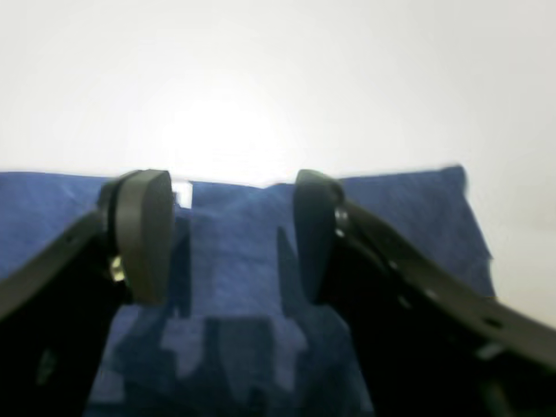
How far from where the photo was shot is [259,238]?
16.7cm

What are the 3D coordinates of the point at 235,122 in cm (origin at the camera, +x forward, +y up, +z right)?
(19.3, 5.3, -2.6)

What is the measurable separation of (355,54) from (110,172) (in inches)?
6.66

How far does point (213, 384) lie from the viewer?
0.15 meters

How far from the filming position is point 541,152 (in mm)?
220

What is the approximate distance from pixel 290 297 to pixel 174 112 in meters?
0.13

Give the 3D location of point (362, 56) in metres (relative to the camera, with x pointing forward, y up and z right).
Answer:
(0.209, 0.097, 0.054)

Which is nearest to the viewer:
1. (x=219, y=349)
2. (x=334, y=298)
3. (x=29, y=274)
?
(x=29, y=274)

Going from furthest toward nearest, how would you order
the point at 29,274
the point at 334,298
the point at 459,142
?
the point at 459,142, the point at 334,298, the point at 29,274

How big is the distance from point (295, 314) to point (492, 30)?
0.749 ft

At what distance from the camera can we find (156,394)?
0.489ft

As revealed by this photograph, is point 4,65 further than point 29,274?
Yes

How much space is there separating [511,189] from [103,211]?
23.6 centimetres

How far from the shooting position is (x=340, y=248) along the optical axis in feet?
0.27

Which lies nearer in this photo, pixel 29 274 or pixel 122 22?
pixel 29 274

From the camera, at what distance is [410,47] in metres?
0.21

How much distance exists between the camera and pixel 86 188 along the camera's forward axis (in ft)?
0.53

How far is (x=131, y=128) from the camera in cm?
18.3

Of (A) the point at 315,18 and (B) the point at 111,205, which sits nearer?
(B) the point at 111,205

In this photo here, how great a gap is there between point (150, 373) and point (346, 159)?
0.16m

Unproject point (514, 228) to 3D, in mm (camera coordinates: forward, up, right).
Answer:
(211, -13, 146)

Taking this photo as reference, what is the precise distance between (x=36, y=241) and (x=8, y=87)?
9.9 cm

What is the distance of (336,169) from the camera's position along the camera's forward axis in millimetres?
198
